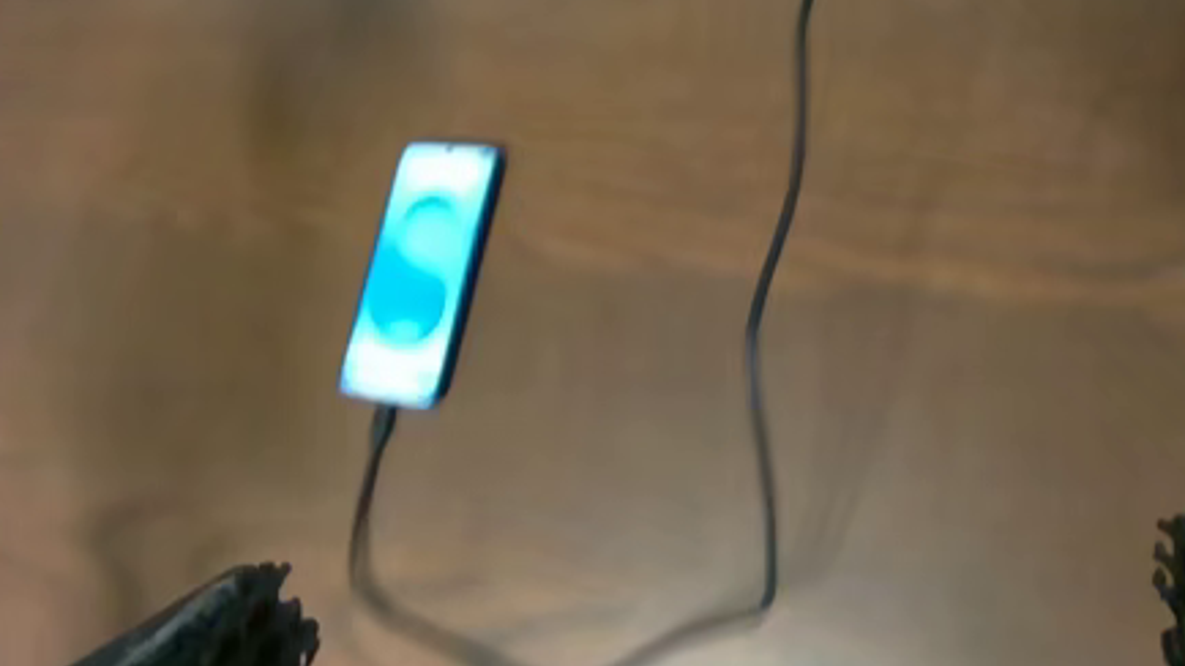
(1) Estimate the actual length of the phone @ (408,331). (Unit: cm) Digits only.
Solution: 16.2
